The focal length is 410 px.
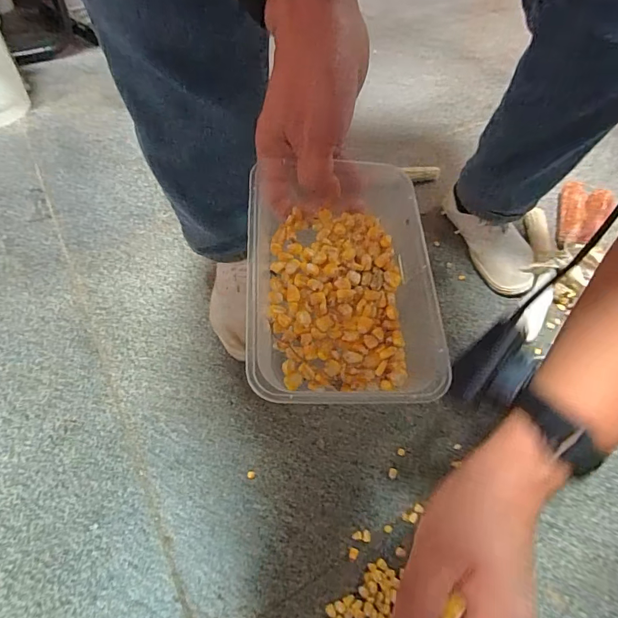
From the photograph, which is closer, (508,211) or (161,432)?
(161,432)

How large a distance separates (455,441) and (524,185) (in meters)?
0.364

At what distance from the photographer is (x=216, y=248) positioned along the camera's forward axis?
547 mm

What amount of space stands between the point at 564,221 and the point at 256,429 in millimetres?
645

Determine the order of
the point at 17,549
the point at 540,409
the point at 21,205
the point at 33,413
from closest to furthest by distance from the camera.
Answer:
1. the point at 540,409
2. the point at 17,549
3. the point at 33,413
4. the point at 21,205

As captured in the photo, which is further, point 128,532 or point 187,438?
point 187,438

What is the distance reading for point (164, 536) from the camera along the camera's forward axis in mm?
439

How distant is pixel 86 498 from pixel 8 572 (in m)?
0.092

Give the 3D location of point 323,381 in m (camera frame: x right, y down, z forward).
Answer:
(0.009, 0.042, 0.241)

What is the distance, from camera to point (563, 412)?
0.246 metres

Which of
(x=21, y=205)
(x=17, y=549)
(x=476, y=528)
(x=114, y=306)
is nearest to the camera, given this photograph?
(x=476, y=528)

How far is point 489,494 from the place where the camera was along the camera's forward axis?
233 mm

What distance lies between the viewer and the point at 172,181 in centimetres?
45.4

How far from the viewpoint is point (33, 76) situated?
1.099m

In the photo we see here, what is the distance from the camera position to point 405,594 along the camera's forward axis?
21.5 centimetres

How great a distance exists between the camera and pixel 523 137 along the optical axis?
538mm

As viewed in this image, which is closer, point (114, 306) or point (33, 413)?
point (33, 413)

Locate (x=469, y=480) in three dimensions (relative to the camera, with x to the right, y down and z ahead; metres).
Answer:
(0.093, 0.100, 0.241)

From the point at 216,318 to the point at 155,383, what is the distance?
121mm

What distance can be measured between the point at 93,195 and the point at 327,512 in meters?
0.725

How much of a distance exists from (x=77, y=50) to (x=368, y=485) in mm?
1436

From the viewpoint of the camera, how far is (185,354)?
583mm

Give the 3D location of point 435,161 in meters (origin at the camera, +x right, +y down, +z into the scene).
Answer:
(0.275, -0.320, 0.914)
